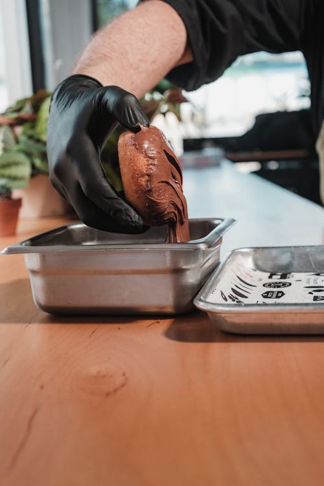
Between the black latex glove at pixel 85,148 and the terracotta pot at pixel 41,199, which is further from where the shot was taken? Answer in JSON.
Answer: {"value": "terracotta pot"}
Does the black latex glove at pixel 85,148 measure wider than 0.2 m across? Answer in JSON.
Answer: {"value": false}
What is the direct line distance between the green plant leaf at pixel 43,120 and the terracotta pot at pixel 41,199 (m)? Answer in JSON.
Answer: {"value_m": 0.14}
